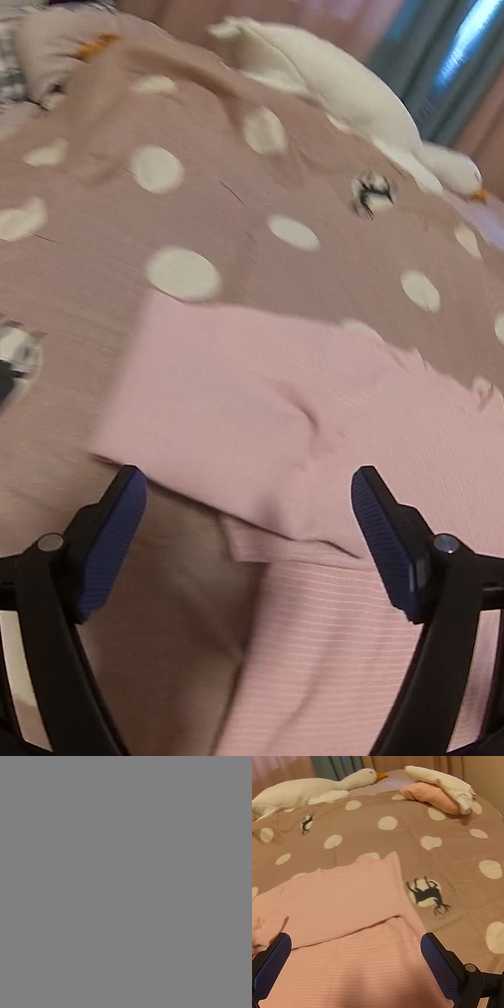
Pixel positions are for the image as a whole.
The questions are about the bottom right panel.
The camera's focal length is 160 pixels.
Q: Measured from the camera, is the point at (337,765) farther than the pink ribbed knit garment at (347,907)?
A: yes
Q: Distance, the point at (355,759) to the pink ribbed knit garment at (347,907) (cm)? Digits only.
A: 125.3
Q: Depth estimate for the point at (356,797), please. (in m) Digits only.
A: 0.642
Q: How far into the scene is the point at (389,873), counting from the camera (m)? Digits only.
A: 0.348
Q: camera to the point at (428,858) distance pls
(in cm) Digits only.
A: 39.9
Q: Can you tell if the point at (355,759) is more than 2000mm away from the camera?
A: no
